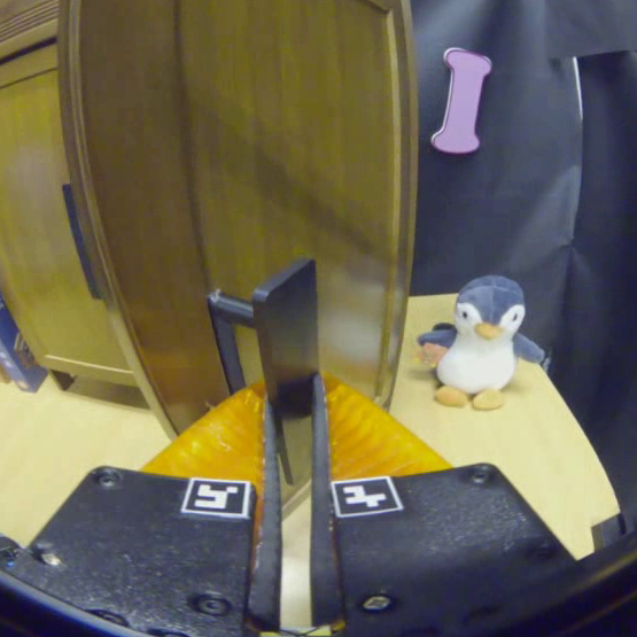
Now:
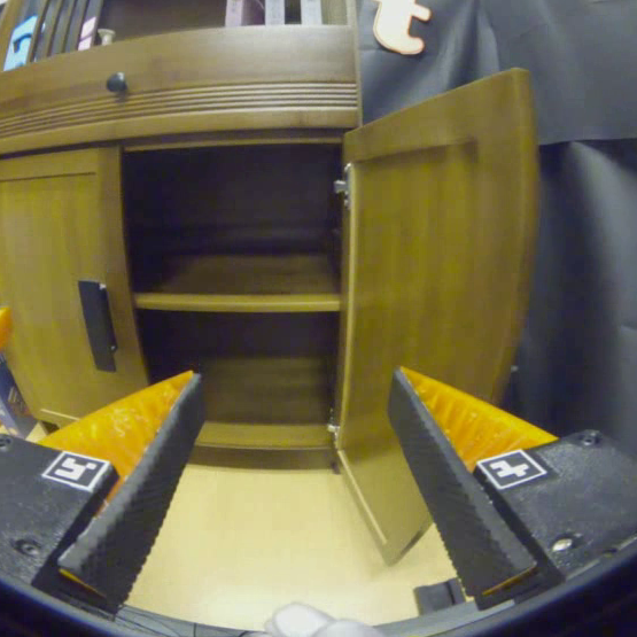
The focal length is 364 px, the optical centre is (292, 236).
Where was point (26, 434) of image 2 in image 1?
[38, 389]
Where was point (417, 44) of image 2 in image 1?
out of view
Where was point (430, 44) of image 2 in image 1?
out of view
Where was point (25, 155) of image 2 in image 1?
[10, 62]
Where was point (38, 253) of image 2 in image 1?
[25, 166]
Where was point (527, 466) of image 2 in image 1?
on the gripper
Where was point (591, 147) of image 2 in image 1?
out of view
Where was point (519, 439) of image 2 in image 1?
on the gripper
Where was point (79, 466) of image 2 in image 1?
on the gripper
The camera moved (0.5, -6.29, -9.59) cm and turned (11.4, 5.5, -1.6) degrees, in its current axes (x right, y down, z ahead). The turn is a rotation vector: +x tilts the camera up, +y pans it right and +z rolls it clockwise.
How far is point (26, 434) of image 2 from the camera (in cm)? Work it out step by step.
In image 1: (38, 389)
Lens distortion: too large to triangulate
Depth ≈ 49.7 cm
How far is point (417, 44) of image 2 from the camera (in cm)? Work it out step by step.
In image 1: out of view, so can't triangulate
Depth ≈ 90.8 cm
